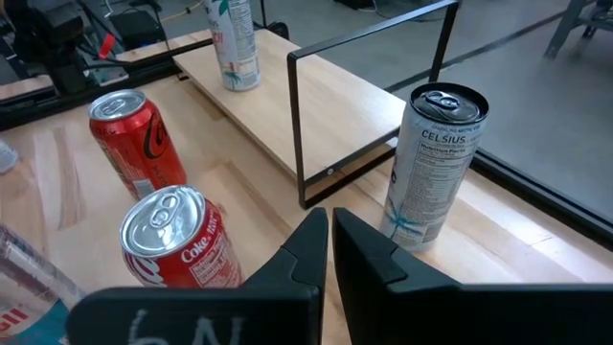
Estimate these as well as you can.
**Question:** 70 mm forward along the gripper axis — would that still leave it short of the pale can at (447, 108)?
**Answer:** yes

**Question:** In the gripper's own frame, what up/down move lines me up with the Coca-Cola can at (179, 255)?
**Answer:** 56 mm down

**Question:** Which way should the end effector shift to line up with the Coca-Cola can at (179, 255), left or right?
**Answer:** left

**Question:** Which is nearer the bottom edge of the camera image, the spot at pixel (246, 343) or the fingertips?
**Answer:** the spot at pixel (246, 343)

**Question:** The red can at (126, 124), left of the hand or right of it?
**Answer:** left

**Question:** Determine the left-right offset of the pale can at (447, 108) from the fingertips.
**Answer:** 87 mm to the right

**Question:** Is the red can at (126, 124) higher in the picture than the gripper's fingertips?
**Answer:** yes

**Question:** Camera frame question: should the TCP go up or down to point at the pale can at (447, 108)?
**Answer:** up

